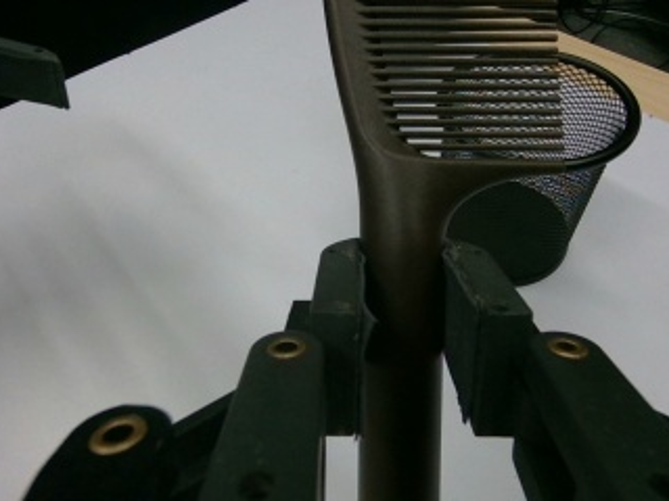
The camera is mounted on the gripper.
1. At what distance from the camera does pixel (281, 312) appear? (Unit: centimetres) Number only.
26.4
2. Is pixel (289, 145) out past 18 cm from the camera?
Yes
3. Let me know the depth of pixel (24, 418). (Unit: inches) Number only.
9.6
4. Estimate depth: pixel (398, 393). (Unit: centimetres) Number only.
8.4
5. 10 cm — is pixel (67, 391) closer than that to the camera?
No
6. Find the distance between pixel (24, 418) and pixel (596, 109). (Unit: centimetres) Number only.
33.0
